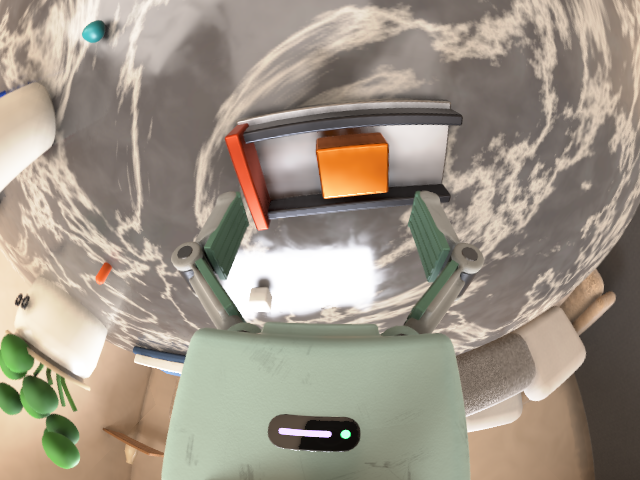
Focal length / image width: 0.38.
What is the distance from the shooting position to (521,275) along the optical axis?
0.953 ft

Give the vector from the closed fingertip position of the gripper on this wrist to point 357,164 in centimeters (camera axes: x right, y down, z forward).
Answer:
(1.9, -2.8, 0.9)

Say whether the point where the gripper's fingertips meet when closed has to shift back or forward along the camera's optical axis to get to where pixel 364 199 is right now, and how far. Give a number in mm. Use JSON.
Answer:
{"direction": "forward", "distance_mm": 36}

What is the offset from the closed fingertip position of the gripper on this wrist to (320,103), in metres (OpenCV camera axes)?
(-0.004, -0.076, 0.016)

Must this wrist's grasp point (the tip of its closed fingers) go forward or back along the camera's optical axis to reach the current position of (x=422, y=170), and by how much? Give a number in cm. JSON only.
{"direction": "forward", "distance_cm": 3.5}

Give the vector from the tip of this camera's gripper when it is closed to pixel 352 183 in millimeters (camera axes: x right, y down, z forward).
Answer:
(17, -18, 18)

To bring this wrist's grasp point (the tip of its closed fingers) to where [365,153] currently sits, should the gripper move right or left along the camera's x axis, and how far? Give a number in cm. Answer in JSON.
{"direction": "right", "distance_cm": 2.3}

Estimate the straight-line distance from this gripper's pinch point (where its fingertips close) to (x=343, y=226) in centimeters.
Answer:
9.4

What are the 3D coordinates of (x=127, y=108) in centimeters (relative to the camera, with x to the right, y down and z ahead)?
(-16.1, -11.0, 13.7)

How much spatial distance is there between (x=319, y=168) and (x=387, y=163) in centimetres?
4.3

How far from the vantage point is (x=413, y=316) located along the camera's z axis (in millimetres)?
78

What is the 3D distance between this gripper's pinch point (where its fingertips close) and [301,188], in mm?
56

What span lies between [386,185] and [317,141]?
0.175ft

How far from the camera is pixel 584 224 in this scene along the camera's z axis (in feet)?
0.705

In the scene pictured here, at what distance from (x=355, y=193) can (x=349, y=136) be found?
0.126 ft

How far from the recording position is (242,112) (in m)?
0.153

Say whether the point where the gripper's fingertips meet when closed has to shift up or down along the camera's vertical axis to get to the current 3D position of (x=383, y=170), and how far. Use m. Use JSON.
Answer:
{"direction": "up", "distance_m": 0.025}

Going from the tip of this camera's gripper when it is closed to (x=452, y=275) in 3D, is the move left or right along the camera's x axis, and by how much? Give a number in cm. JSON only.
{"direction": "right", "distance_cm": 4.6}

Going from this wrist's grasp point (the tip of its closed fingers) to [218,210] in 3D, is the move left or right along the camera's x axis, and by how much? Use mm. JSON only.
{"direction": "left", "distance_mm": 56}

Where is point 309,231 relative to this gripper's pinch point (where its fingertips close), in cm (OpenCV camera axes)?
(-1.4, 1.1, 9.7)
